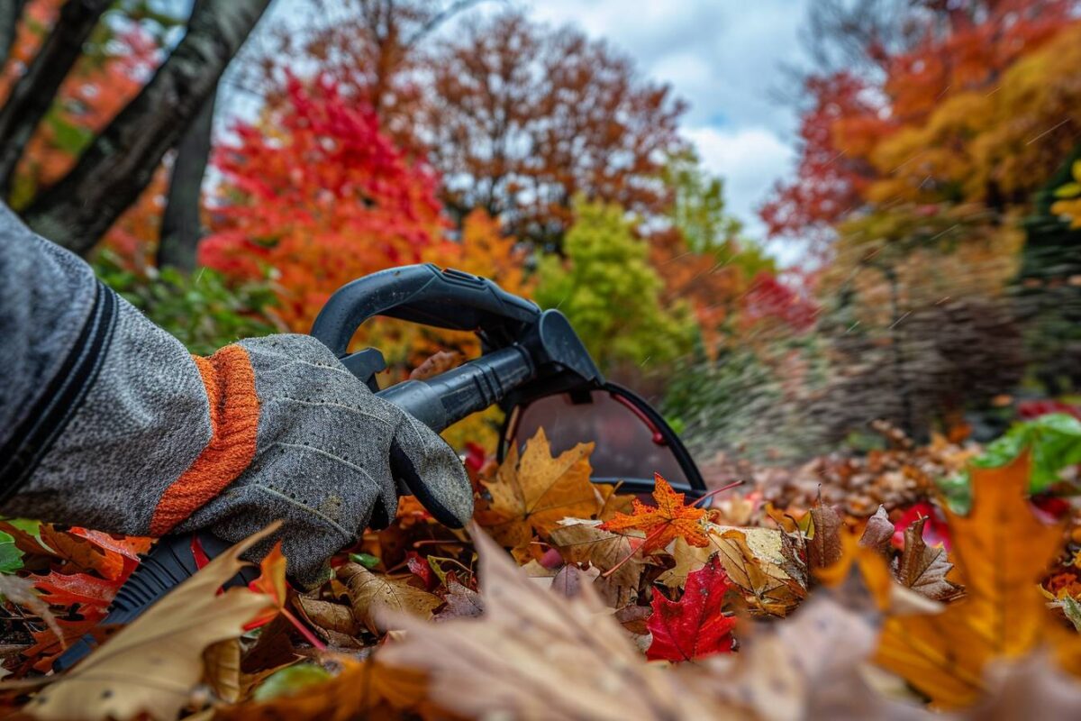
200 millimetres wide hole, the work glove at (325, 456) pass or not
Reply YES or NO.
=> YES
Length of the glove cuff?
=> Roughly 109 millimetres
